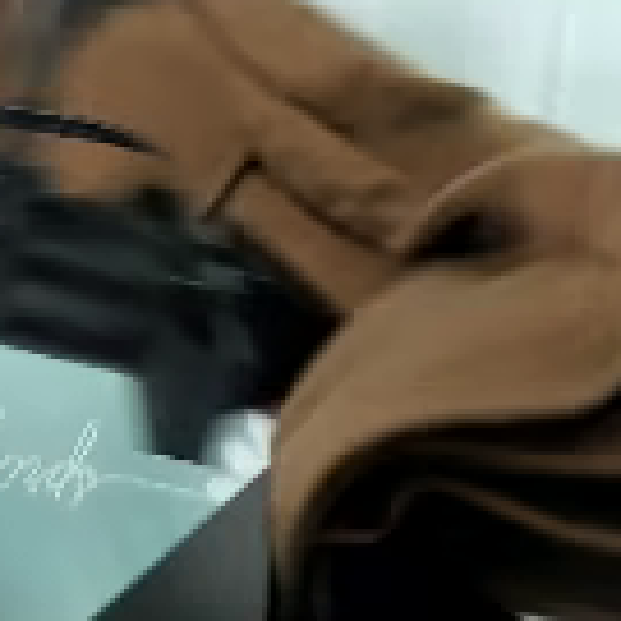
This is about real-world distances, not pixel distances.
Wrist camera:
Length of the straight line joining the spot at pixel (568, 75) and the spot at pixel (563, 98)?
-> 1.0 cm.
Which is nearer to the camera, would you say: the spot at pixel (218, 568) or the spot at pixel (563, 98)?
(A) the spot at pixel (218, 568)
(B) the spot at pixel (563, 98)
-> (A)
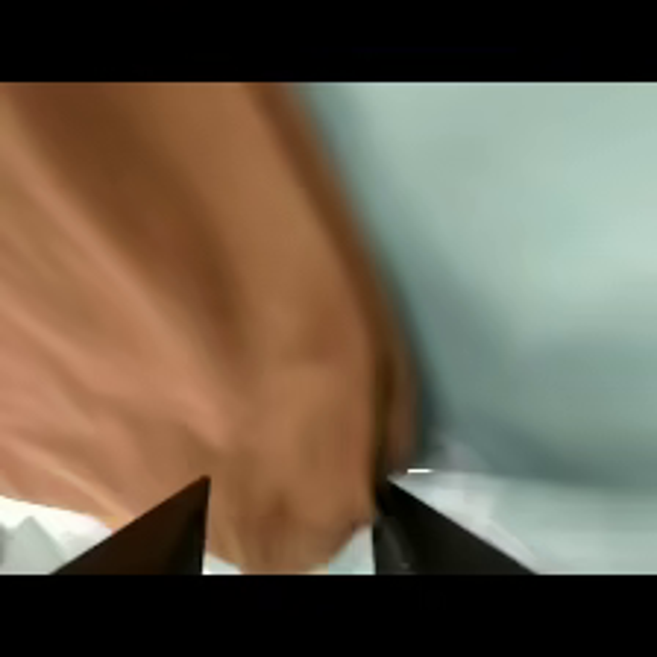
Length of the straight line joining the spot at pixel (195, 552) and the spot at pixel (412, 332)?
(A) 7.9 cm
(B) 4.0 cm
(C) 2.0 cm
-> (A)
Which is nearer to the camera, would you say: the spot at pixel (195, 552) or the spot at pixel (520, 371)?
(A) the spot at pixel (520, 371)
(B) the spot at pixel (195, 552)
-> (A)
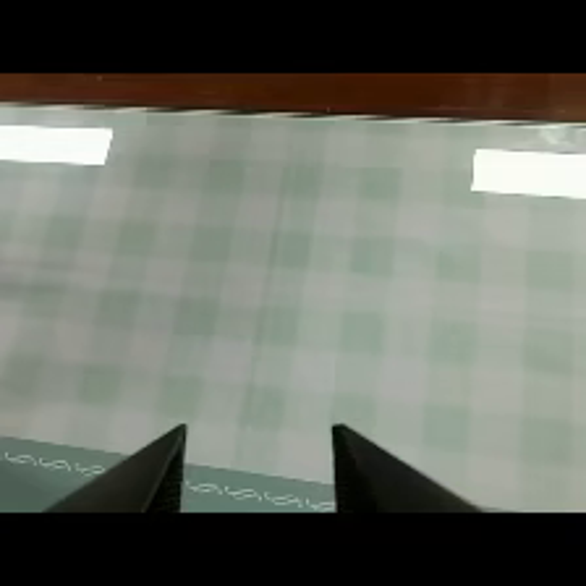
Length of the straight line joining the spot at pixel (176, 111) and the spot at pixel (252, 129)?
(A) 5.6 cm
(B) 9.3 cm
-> (B)
